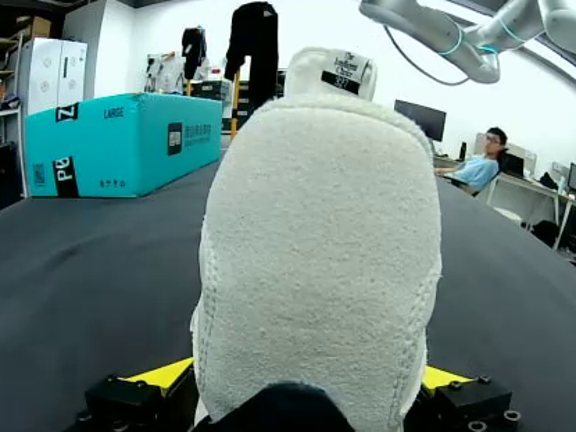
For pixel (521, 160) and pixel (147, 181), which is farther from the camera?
pixel (521, 160)
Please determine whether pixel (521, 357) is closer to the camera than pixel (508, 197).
Yep.
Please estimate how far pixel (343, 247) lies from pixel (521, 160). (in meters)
That's roughly 3.74 m.
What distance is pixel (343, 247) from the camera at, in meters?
Roughly 0.06 m from the viewpoint.
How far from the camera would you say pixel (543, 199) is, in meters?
Estimated at 2.79 m.
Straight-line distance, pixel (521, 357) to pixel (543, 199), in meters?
Straight line: 4.18 m.
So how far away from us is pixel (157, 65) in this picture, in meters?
Close to 3.04 m.
